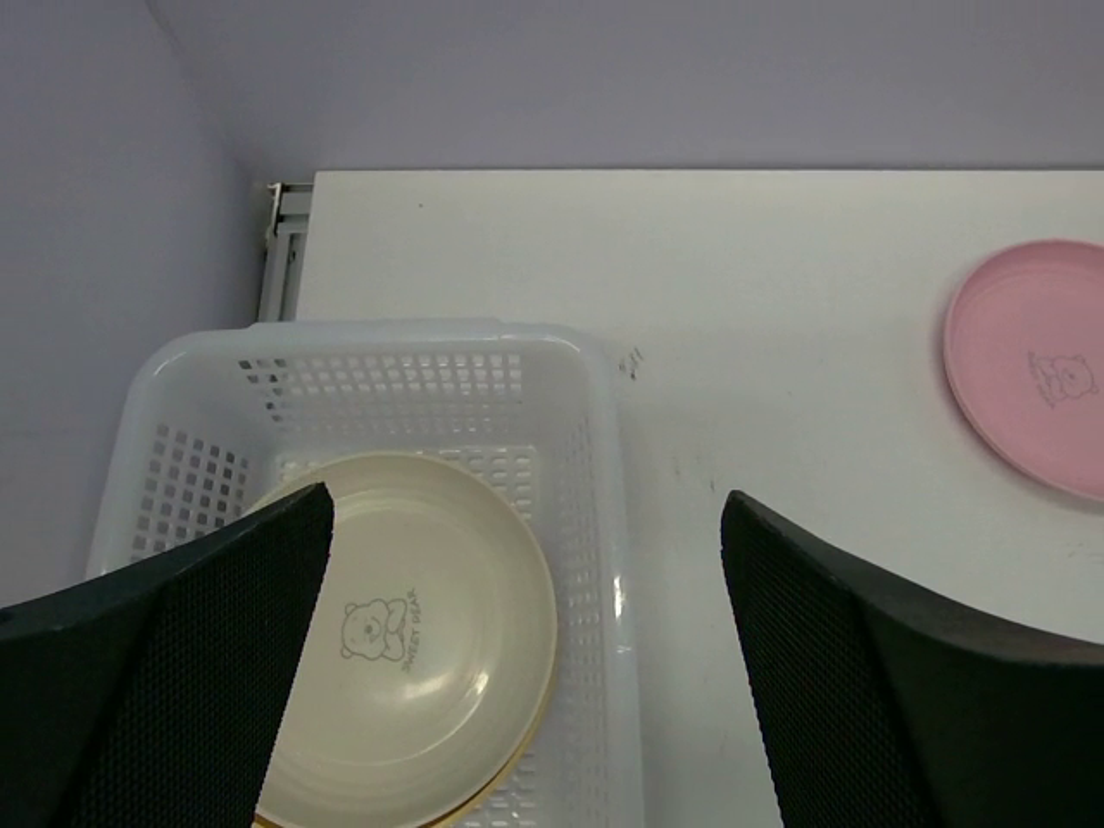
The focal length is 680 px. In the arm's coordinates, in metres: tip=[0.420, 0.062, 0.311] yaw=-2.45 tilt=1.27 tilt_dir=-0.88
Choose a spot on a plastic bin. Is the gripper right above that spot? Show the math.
Plastic bin: at (388, 371)
Spot straight below the gripper: (544, 612)
Error right in the image ≈ -0.093 m
Error up in the image ≈ 0.134 m
Image right, in the arm's axes = (cos(yaw), sin(yaw)) = (cos(-2.45), sin(-2.45)) = (-0.770, -0.638)
Image up, in the arm's axes = (-sin(yaw), cos(yaw)) = (0.638, -0.770)
Move = error right * image right + error up * image up = -0.093 * (-0.770, -0.638) + 0.134 * (0.638, -0.770) = (0.157, -0.044) m
Target = tip + move = (0.420, 0.062) + (0.157, -0.044) = (0.577, 0.018) m
Distance to move = sqrt(0.157^2 + (-0.044)^2) = 0.163 m
Lined up (within 0.02 m)? 0.163 >= 0.02, so no
